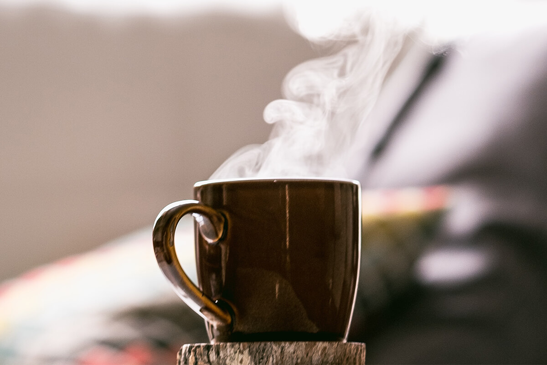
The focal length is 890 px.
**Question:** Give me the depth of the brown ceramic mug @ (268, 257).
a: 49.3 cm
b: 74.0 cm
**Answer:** a: 49.3 cm

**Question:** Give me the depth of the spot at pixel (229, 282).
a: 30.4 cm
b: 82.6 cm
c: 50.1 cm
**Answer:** c: 50.1 cm

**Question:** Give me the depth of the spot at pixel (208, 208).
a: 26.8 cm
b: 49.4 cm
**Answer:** b: 49.4 cm

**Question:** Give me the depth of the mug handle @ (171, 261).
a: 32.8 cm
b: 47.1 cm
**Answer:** b: 47.1 cm

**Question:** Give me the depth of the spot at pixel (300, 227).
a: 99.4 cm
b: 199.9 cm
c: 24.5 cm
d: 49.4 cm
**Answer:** d: 49.4 cm

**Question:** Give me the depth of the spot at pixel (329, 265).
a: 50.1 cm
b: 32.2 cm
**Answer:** a: 50.1 cm

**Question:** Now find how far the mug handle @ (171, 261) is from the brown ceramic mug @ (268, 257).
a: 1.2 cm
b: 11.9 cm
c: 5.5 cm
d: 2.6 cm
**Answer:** c: 5.5 cm

